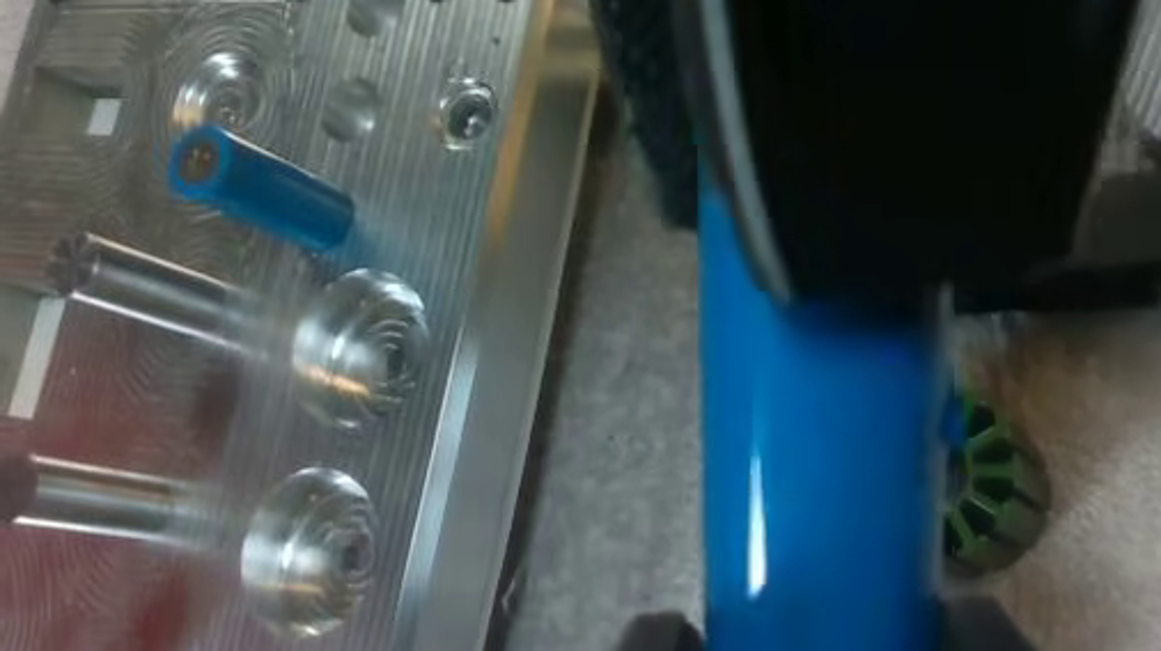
Operator: If the camera image is displayed rotated a half-turn, which side, left or right, would the blue cylinder at (216, 168) be on relative to the green toothed gear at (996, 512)?
(A) right
(B) left
Robot: (A)
Operator: Does nudging the green toothed gear on its right side, as the camera sees it, move it farther or closer, relative to the blue cylinder at (216, 168)?
(A) closer
(B) farther
Robot: (A)
Operator: Suppose the gripper picks items starting from the bottom of the frame and working up. Which of the green toothed gear or the blue cylinder at (216, 168) does it pick second?
(A) the blue cylinder
(B) the green toothed gear
Robot: (A)
Operator: Cropping slivers off the image's lower edge, which object is lost sooner, the blue cylinder at (216, 168) or the green toothed gear?
(A) the green toothed gear
(B) the blue cylinder
Robot: (A)
